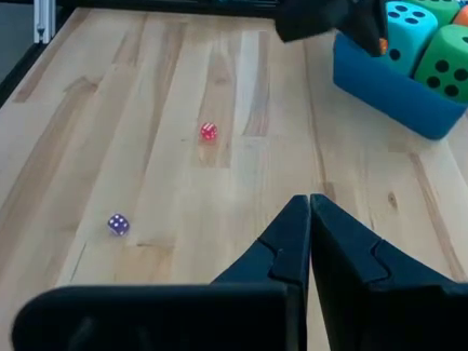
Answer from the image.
The green die near (x=458, y=59) should sit in the middle of the final image. Trimming is not allowed, only adding canvas: which side, right or left?
Answer: right
The green die near (x=458, y=59) lands on which side, left or right, if the image is flipped top-to-bottom?
Answer: right
